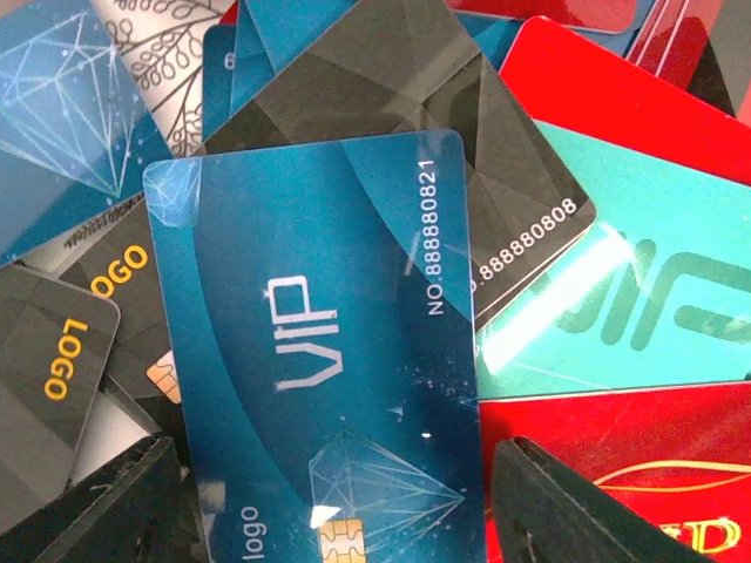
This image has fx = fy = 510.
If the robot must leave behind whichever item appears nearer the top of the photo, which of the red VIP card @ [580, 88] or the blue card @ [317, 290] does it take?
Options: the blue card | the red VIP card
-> the blue card
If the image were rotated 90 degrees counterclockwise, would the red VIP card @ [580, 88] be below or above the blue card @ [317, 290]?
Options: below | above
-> above
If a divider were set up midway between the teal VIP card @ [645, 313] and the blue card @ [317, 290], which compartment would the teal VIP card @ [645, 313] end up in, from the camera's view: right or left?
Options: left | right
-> right
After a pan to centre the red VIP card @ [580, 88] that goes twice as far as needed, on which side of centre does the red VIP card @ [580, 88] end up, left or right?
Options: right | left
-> left
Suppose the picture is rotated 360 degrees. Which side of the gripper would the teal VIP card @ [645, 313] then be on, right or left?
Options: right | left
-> right
